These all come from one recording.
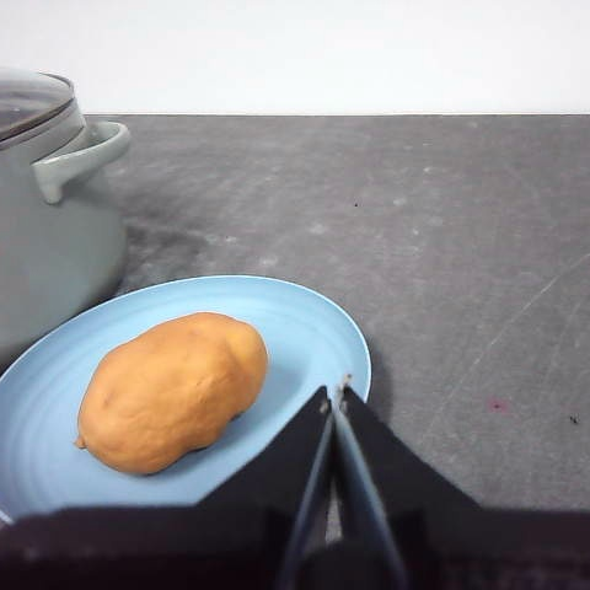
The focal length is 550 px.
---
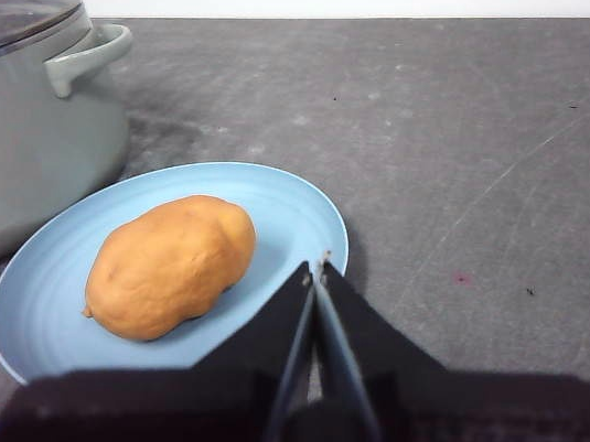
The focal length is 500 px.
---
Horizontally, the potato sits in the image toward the left.
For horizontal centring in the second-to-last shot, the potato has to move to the right.
